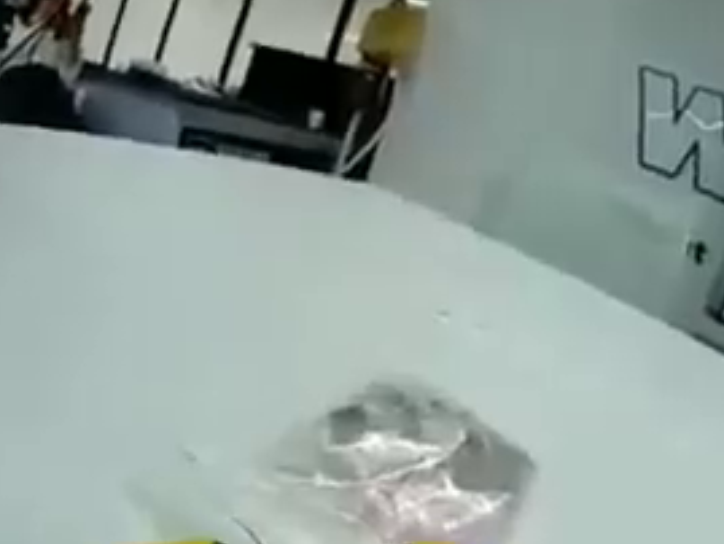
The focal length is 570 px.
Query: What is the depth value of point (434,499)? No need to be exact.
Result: Approximately 0.16 m
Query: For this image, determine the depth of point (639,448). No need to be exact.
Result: Approximately 0.28 m
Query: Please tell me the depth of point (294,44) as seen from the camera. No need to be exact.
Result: Approximately 3.85 m
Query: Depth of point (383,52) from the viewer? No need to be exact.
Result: Approximately 2.44 m
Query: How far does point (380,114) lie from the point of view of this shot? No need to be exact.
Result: Approximately 2.62 m
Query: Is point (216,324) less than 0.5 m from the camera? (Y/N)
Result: Y
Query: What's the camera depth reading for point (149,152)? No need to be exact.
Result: Approximately 0.63 m
